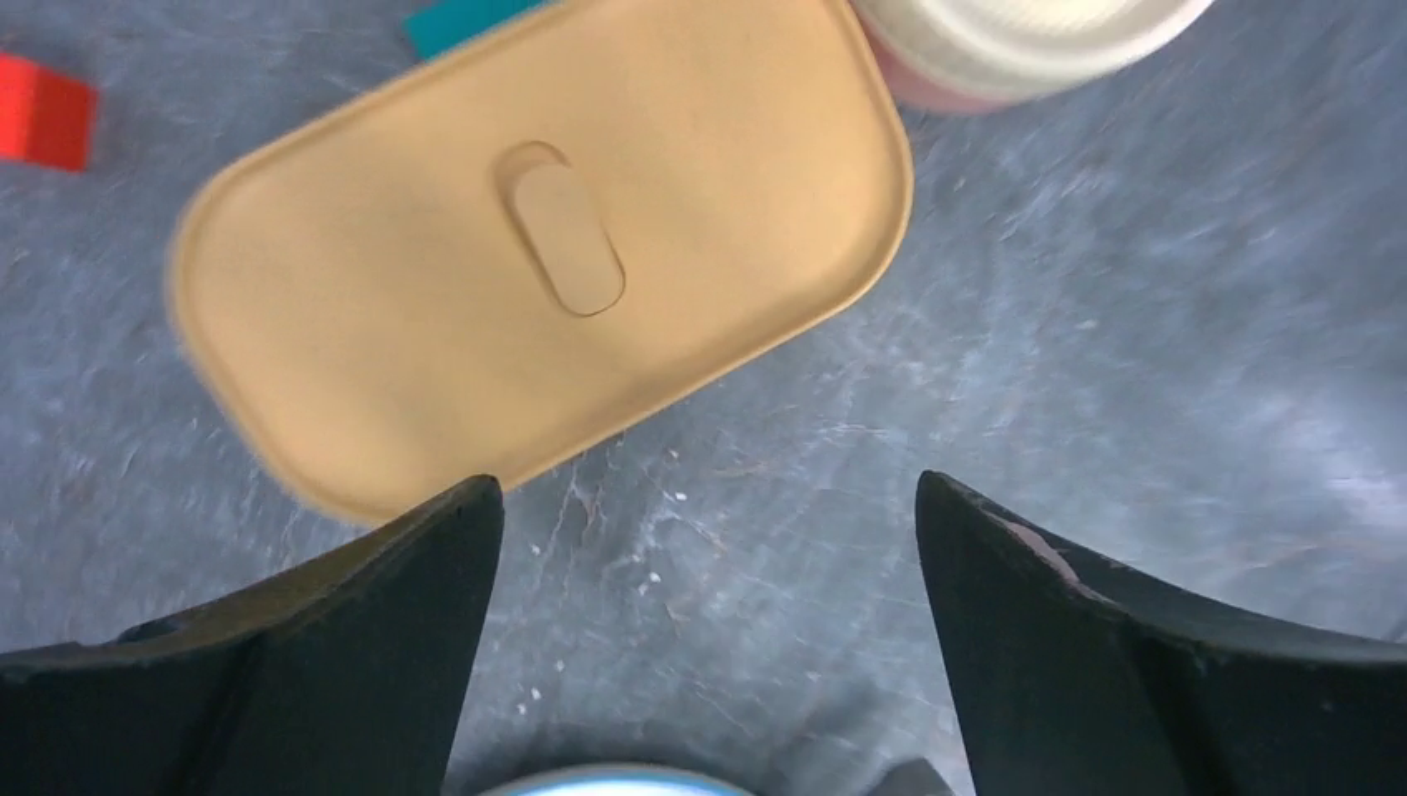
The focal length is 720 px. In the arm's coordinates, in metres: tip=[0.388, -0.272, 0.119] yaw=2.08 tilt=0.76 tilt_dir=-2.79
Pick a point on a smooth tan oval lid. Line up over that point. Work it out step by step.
Smooth tan oval lid: pixel (530, 241)
Spot straight below the gripper: (664, 416)
Gap right in the picture ≈ -0.039 m
Gap up in the picture ≈ 0.055 m
Picture right, in the arm's axes = (cos(yaw), sin(yaw)) = (cos(2.08), sin(2.08)) = (-0.487, 0.873)
Picture up, in the arm's axes = (-sin(yaw), cos(yaw)) = (-0.873, -0.487)
Move = gap right * picture right + gap up * picture up = -0.039 * (-0.487, 0.873) + 0.055 * (-0.873, -0.487) = (-0.029, -0.061) m
Goal = tip + move = (0.388, -0.272) + (-0.029, -0.061) = (0.359, -0.333) m
Distance to move = sqrt((-0.029)^2 + (-0.061)^2) = 0.068 m
Lined up before the move (within 0.02 m)? 0.068 >= 0.02, so no
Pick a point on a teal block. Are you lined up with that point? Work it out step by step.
Teal block: pixel (442, 32)
Spot straight below the gripper: (664, 416)
Gap right in the picture ≈ -0.065 m
Gap up in the picture ≈ 0.119 m
Picture right, in the arm's axes = (cos(yaw), sin(yaw)) = (cos(2.08), sin(2.08)) = (-0.487, 0.873)
Picture up, in the arm's axes = (-sin(yaw), cos(yaw)) = (-0.873, -0.487)
Move = gap right * picture right + gap up * picture up = -0.065 * (-0.487, 0.873) + 0.119 * (-0.873, -0.487) = (-0.072, -0.115) m
Goal = tip + move = (0.388, -0.272) + (-0.072, -0.115) = (0.316, -0.387) m
Distance to move = sqrt((-0.072)^2 + (-0.115)^2) = 0.136 m
Lined up (within 0.02 m)? 0.136 >= 0.02, so no
